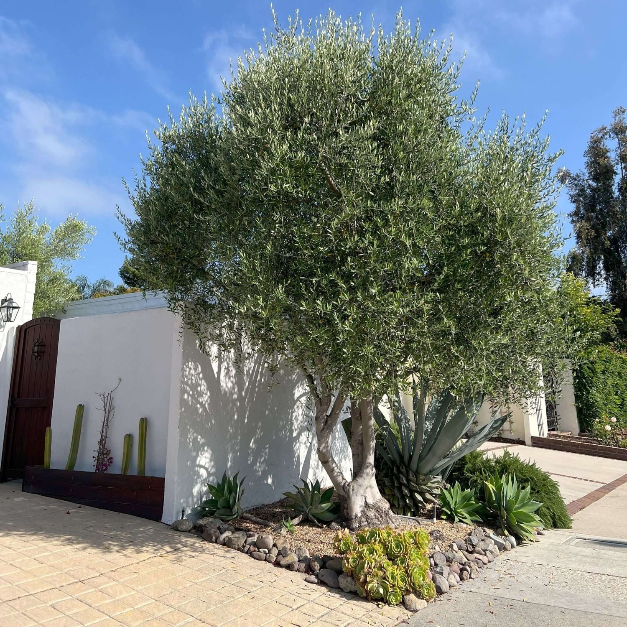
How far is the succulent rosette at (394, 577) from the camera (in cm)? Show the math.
Opposite edges: (395, 565), (395, 586)
Actual size ≈ 19.4 cm
Apparent size = 586 - 565 = 21 px
Focal length ≈ 500 px
Distance from the camera = focal length * actual size / apparent size = 500 * 19.4 / 21 = 461.9 cm
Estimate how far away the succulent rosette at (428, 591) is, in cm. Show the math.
Opposite edges: (427, 578), (427, 601)
Actual size ≈ 20.6 cm
Apparent size = 601 - 578 = 23 px
Distance from the camera = focal length * actual size / apparent size = 500 * 20.6 / 23 = 447.8 cm
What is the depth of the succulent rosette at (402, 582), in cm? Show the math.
Opposite edges: (401, 568), (402, 594)
Actual size ≈ 23.3 cm
Apparent size = sqrt((402 - 401)^2 + (594 - 568)^2) = 26 px
Distance from the camera = focal length * actual size / apparent size = 500 * 23.3 / 26 = 448.1 cm
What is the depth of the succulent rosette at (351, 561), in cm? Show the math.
Opposite edges: (351, 550), (351, 575)
Actual size ≈ 23.8 cm
Apparent size = 575 - 550 = 25 px
Distance from the camera = focal length * actual size / apparent size = 500 * 23.8 / 25 = 476.0 cm
